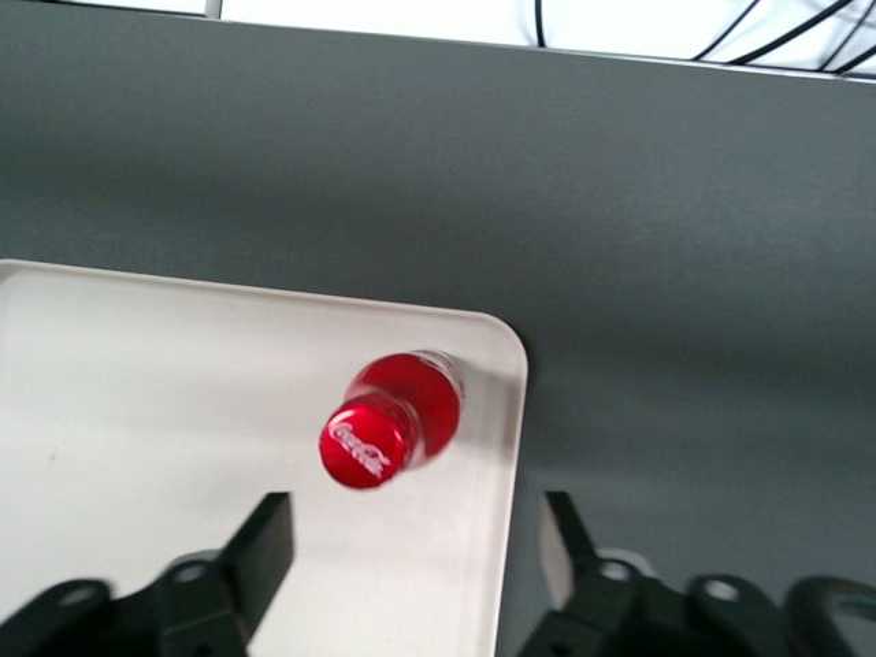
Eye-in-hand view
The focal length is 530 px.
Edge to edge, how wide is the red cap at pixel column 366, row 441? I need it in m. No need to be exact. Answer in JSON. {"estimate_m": 0.03}
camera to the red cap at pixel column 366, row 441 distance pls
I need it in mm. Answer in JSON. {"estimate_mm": 179}
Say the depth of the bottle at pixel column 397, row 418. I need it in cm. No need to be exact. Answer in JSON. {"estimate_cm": 18}
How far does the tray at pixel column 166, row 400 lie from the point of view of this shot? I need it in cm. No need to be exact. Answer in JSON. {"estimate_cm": 35}
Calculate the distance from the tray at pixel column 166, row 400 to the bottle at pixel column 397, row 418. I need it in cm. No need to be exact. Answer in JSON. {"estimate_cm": 23}
